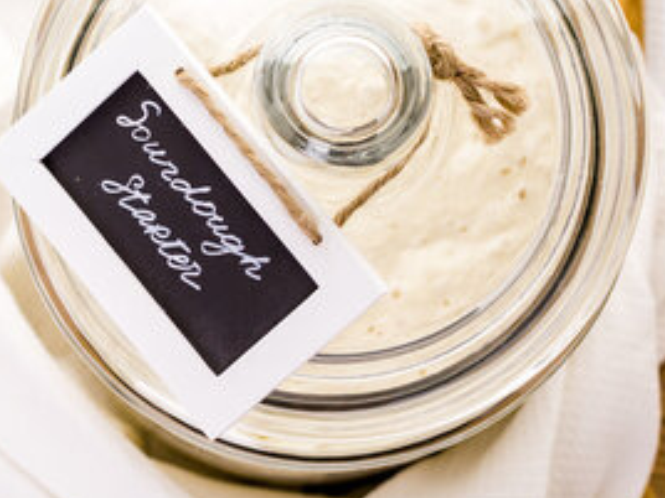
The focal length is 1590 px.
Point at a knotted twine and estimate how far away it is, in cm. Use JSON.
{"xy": [442, 68], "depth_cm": 36.7}
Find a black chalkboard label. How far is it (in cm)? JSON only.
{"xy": [177, 229], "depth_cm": 36.4}
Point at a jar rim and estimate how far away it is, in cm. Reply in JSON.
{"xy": [581, 253], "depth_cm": 38.7}
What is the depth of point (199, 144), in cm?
35.6
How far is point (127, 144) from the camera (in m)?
0.36
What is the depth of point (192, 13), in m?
0.39
